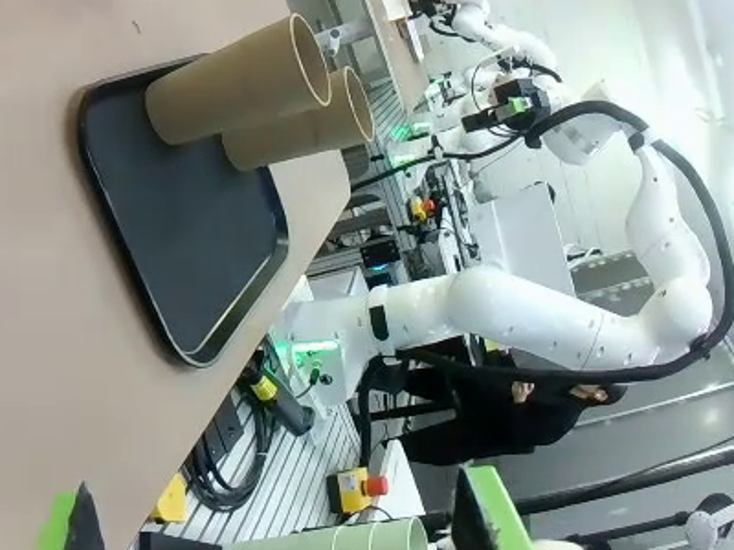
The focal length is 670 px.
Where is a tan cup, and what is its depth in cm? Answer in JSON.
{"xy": [266, 76], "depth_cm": 54.3}
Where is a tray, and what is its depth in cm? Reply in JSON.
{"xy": [200, 226], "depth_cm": 64.7}
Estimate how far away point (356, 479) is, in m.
1.153
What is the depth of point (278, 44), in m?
0.532
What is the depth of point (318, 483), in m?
1.114
